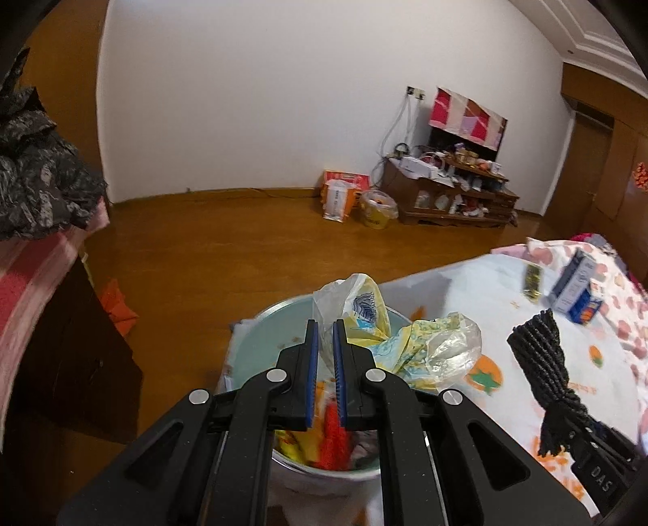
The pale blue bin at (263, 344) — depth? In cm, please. ~29.5 cm
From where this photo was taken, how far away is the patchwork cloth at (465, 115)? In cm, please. ~161.1 cm
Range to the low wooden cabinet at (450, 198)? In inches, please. ~71.7 in
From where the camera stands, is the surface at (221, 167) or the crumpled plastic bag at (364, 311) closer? the crumpled plastic bag at (364, 311)
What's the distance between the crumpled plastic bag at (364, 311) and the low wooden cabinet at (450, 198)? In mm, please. ~2053 mm
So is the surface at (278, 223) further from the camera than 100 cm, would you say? yes
